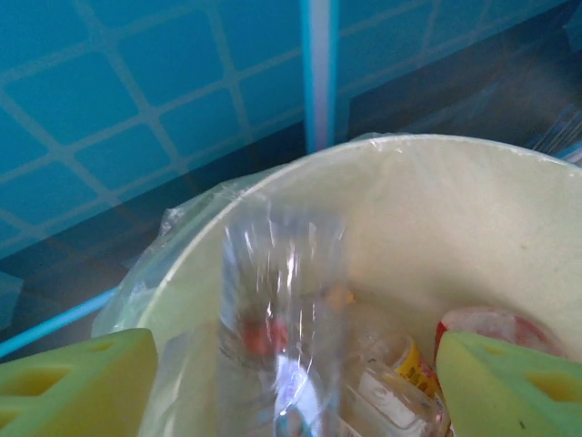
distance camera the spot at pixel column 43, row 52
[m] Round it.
0.11 meters

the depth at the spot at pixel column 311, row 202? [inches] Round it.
7 inches

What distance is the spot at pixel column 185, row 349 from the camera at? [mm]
170 millimeters

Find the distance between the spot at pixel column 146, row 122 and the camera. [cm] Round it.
15 centimeters

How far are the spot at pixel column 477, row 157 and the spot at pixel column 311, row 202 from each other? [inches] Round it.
3 inches

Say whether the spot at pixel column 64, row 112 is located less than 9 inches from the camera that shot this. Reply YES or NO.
YES

